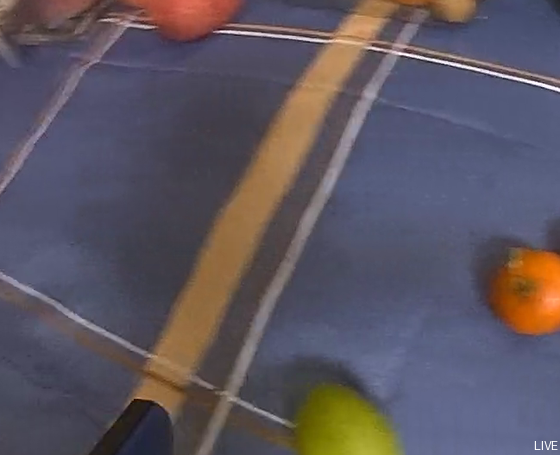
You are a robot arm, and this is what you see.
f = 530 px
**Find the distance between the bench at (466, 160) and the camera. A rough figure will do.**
25cm.

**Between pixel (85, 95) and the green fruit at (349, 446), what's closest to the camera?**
Pretty sure it's the green fruit at (349, 446).

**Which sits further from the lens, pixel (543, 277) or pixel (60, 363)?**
It would be pixel (60, 363).

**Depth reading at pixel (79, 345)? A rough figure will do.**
Roughly 26cm from the viewpoint.

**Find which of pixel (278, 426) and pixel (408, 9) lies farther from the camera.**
Probably pixel (408, 9).

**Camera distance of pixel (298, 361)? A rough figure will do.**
23cm.

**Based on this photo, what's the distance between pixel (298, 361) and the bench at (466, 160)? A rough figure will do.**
It comes to 13cm.

